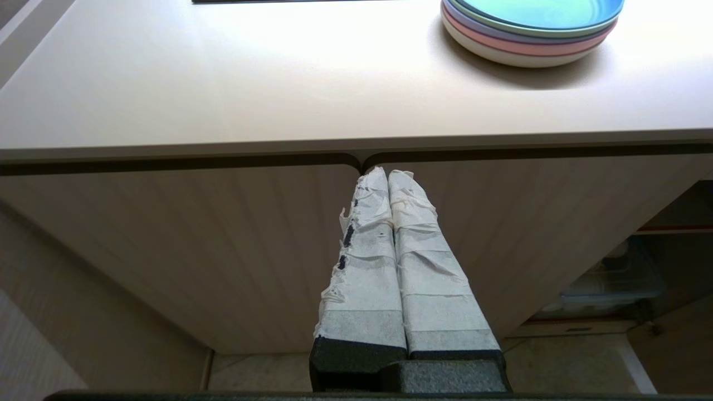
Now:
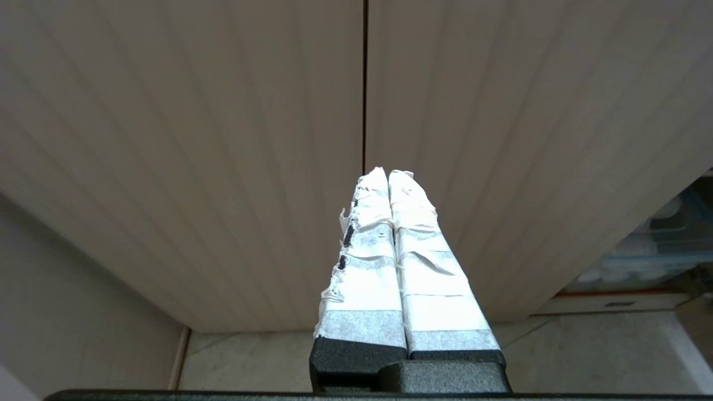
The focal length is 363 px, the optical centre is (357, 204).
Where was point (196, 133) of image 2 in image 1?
[246, 240]
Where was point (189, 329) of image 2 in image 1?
[212, 351]
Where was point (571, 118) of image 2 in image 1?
[507, 228]
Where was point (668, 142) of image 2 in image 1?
[579, 239]
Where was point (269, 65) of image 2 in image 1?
[301, 209]
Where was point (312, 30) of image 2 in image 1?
[330, 195]
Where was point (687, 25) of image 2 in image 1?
[569, 188]
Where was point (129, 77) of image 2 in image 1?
[208, 215]
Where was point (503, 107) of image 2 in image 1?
[458, 224]
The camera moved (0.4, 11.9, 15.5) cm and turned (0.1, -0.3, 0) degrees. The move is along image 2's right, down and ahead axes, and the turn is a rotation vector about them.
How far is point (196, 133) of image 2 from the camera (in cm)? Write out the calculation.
Match in image 1: (246, 240)
Lens distortion: small
Without the rotation = (246, 240) rotated by (-0.1, 0.3, 0) degrees = (248, 241)
Parallax in y = 241 - 133 = 108 px
Pixels from centre = 241 - 204 = 37 px
Depth = (focal length * move down - pixels from centre * move ahead) / parallax = (363 * 11.9 - 37 * 15.5) / 108 = (4319.7 - 573.5) / 108 = 3746.2 / 108 = 34.7 cm
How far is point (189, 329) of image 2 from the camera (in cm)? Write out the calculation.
Match in image 1: (212, 351)
Lens distortion: small
Without the rotation = (212, 351) rotated by (-0.1, 0.3, 0) degrees = (214, 351)
Parallax in x = 214 - 189 = 25 px
Pixels from centre = 214 - 357 = -143 px
Depth = (focal length * move right - pixels from centre * move ahead) / parallax = (363 * 0.4 - (-143) * 15.5) / 25 = (145.2 - (-2216.5)) / 25 = 2361.7 / 25 = 94.5 cm
